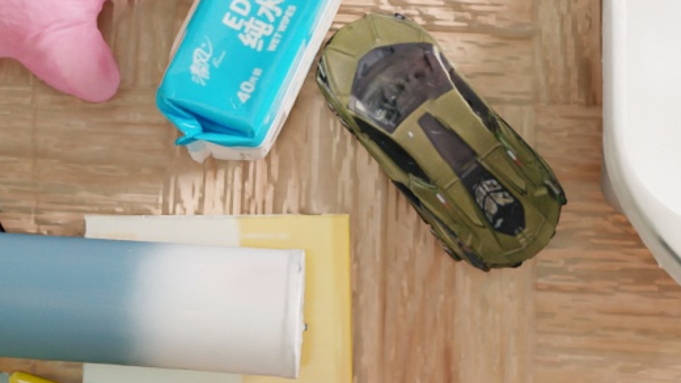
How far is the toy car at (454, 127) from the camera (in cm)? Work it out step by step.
Edge pixels: (345, 24), (535, 256)
Real span: about 15.9 cm
Apparent span = sqrt((535 - 345)^2 + (256 - 24)^2) = 300 px
Focal length: about 1200 px
Depth = focal length * real span / apparent span = 1200 * 15.9 / 300 = 63.6 cm
